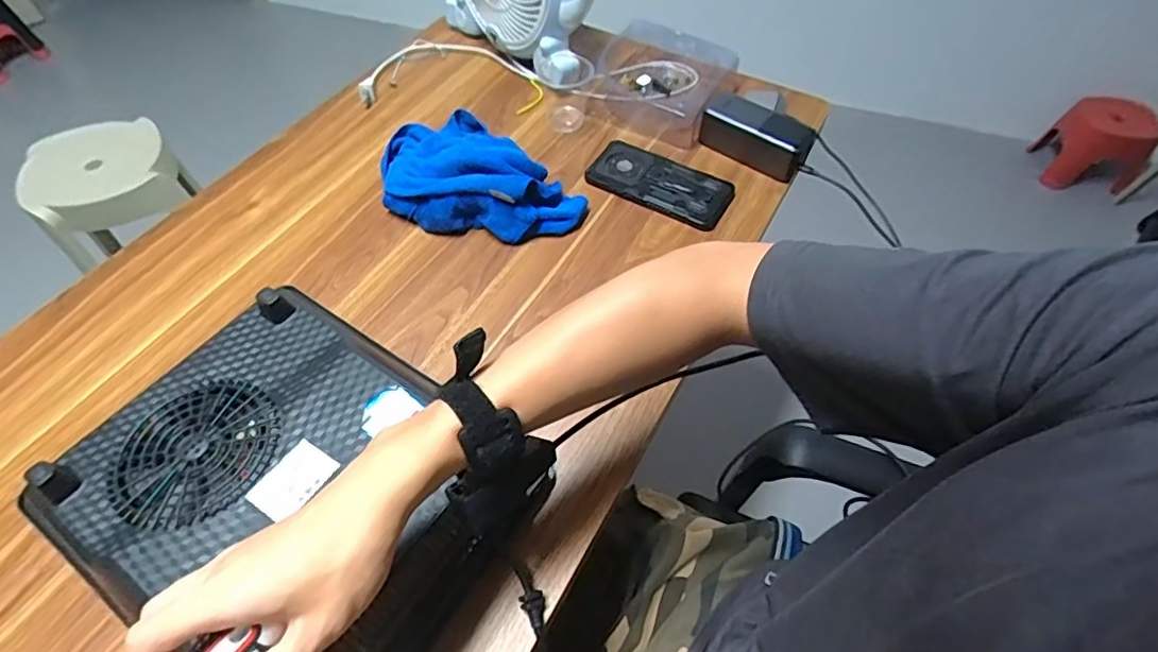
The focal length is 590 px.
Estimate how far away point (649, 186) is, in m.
0.696
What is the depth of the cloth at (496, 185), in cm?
67.0
